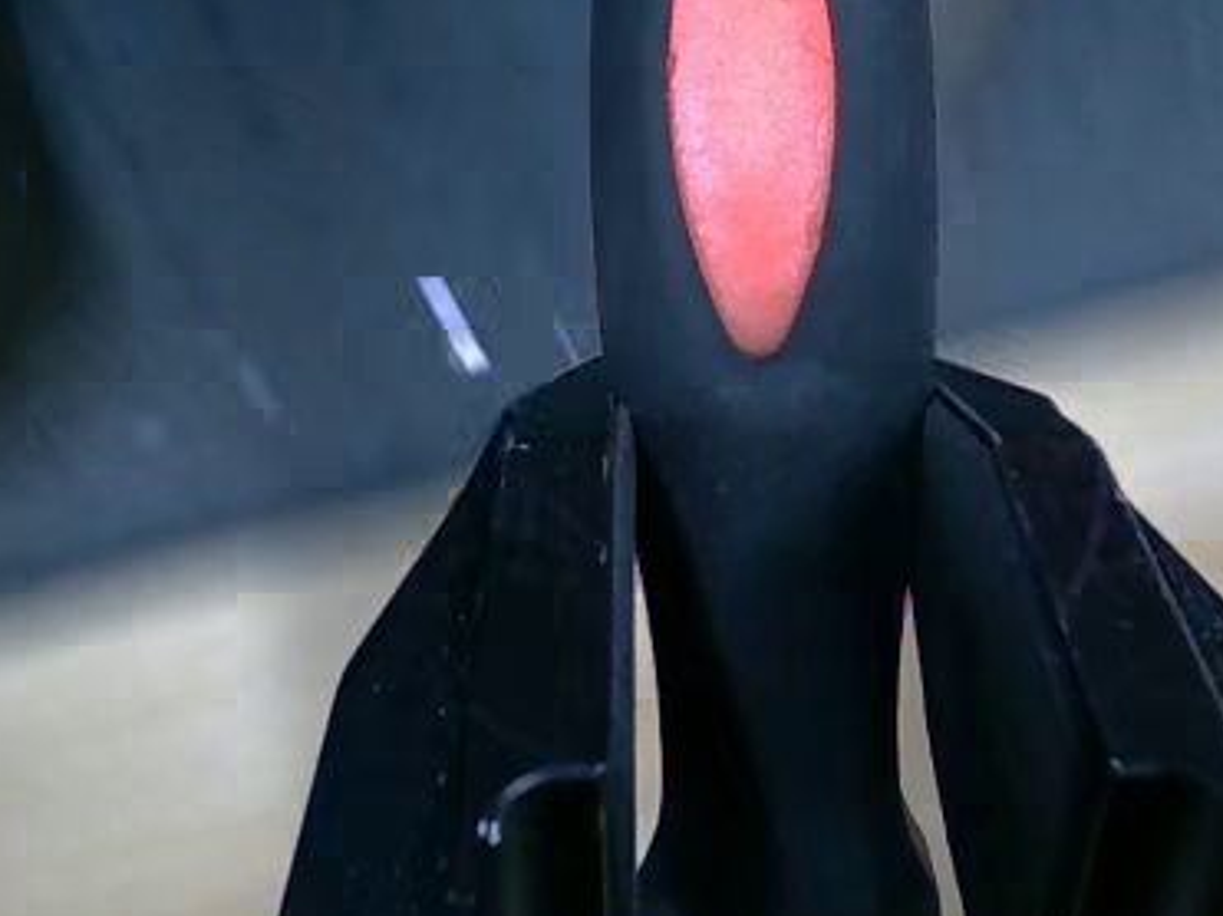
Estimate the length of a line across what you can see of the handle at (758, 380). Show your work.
Physical size ≈ 2.2 cm
Endpoints: (615, 384), (931, 376)
Apparent size = sqrt((931 - 615)^2 + (384 - 376)^2) = 316 px
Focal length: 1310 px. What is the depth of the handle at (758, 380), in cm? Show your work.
Depth = focal length * physical size / apparent size = 1310 * 2.2 / 316 = 9.1 cm
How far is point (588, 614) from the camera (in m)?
0.07
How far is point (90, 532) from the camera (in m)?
0.34
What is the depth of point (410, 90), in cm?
26.0
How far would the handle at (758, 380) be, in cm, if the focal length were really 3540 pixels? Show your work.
Depth = focal length * physical size / apparent size = 3540 * 2.2 / 316 = 24.6 cm
